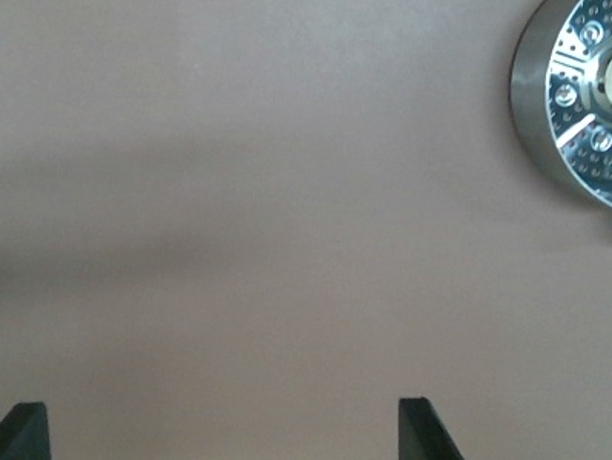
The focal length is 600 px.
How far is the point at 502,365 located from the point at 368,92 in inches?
13.16

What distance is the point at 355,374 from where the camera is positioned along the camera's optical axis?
0.67 m

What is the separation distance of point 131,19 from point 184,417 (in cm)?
43.2

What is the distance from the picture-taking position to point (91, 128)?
22.63 inches

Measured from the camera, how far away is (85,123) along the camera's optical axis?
57.4cm

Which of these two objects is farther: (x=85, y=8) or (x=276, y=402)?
(x=276, y=402)

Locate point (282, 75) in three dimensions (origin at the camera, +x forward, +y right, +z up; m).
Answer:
(0.572, -0.023, 0.151)

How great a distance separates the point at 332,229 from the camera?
2.028ft

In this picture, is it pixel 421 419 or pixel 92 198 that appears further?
pixel 92 198

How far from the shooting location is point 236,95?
0.57 m

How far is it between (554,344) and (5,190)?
23.86 inches

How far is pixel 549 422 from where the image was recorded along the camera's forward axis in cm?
69.7

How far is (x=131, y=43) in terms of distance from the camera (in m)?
0.55

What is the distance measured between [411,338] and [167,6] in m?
0.42

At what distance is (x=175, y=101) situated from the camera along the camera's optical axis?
573 millimetres

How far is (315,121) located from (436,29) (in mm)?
146

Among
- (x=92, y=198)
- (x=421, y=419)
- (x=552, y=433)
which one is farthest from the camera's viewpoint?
(x=552, y=433)

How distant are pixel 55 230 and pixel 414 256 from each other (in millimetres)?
376

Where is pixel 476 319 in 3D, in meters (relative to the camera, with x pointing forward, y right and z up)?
(0.657, 0.181, -0.095)

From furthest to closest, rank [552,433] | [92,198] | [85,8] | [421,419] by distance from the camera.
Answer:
[552,433] > [92,198] > [85,8] > [421,419]

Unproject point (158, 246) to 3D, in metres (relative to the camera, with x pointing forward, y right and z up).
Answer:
(0.614, -0.154, -0.016)

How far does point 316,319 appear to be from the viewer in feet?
2.12

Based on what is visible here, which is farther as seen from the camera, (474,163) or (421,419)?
(474,163)
